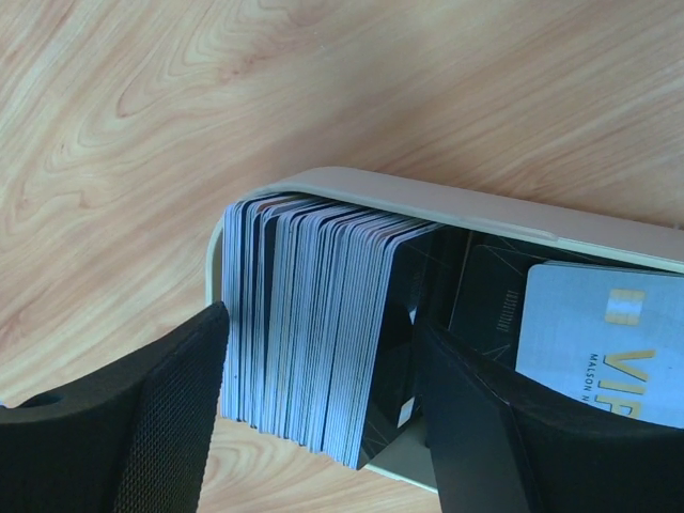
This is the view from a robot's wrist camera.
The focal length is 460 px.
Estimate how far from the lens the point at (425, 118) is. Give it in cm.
16.2 cm
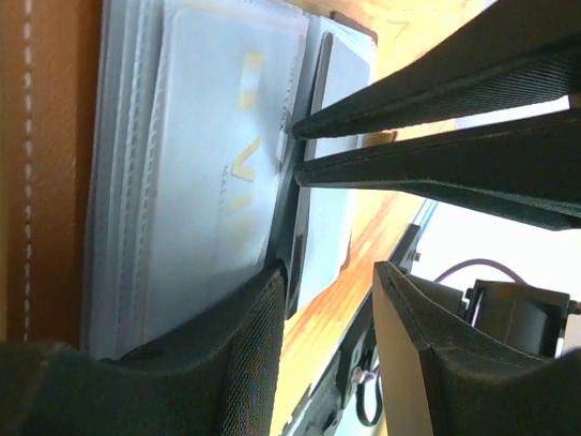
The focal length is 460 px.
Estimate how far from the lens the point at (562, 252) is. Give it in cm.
62.5 cm
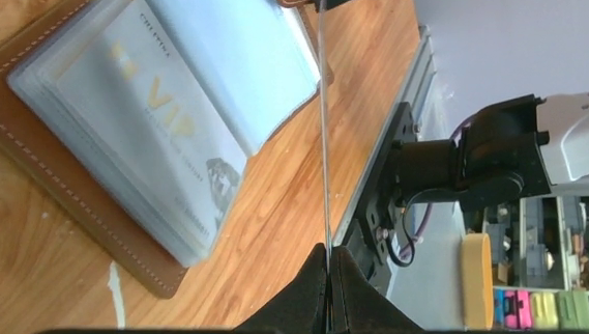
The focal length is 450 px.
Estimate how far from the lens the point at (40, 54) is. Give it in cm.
13.8 cm
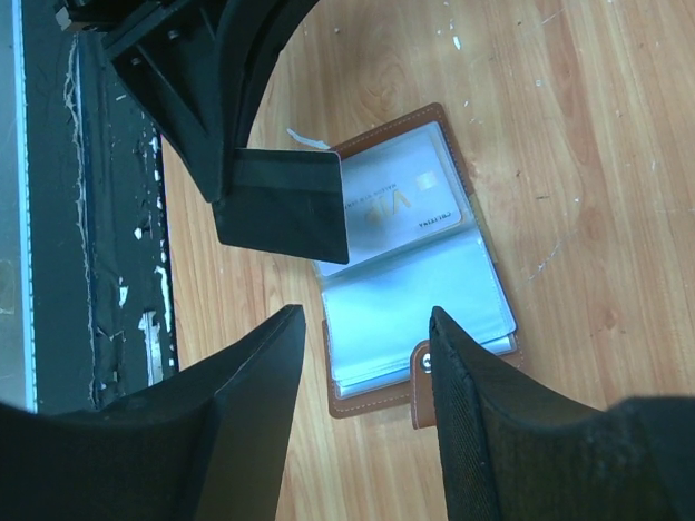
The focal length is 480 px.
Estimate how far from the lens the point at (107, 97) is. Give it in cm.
36.5 cm
